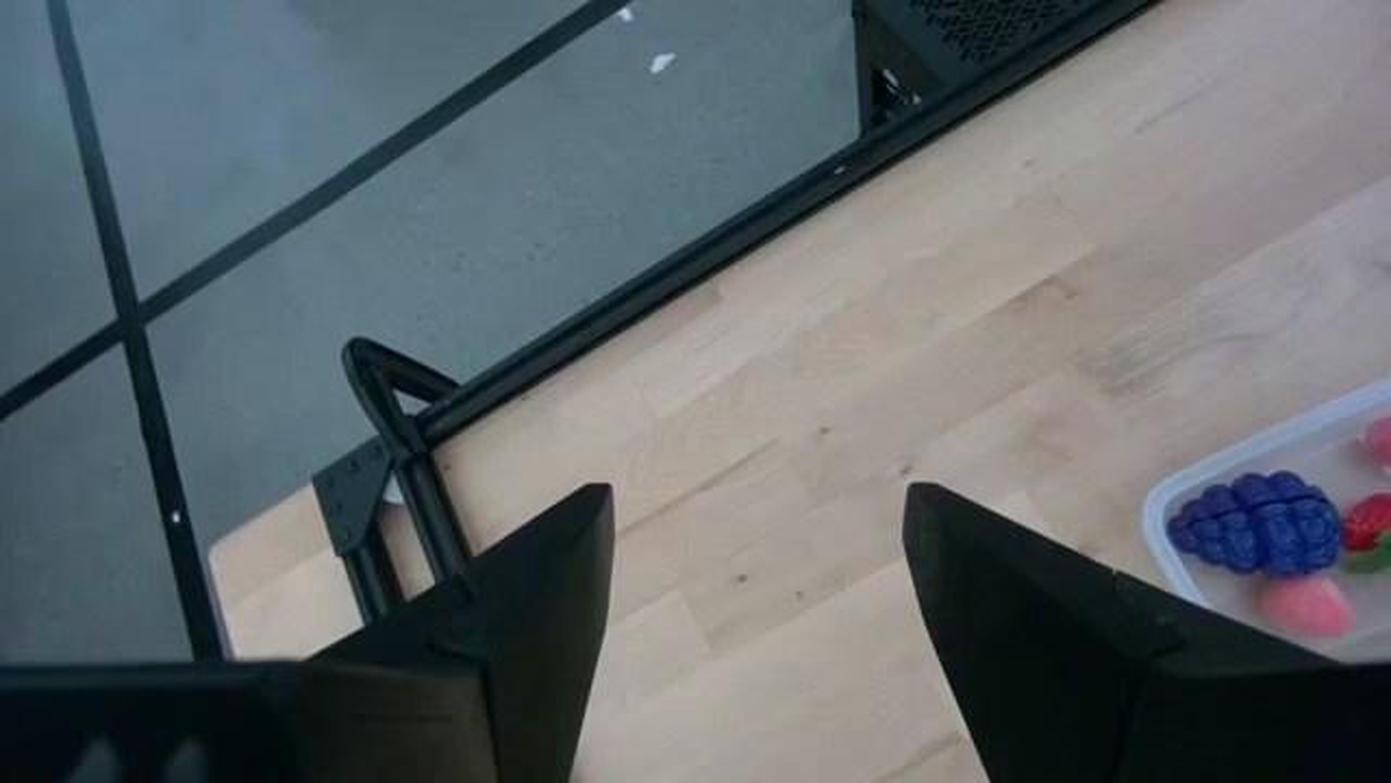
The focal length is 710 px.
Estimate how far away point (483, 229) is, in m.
1.544
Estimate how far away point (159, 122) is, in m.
1.896
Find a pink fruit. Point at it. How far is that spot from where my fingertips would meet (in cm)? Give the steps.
Where the fingertips would meet: at (766, 520), depth: about 11.0 cm
Pink fruit: at (1307, 607), depth: about 31.7 cm
Forward = object depth - fingertip depth = 31.7 - 11.0 = 20.7 cm
Right of the fingertips: about 26.6 cm
Down from the fingertips: about 7.7 cm
Total distance = sqrt(forward^2 + right^2 + down^2) = sqrt(20.7^2 + 26.6^2 + 7.7^2) = 34.6 cm
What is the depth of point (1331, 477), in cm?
34.0
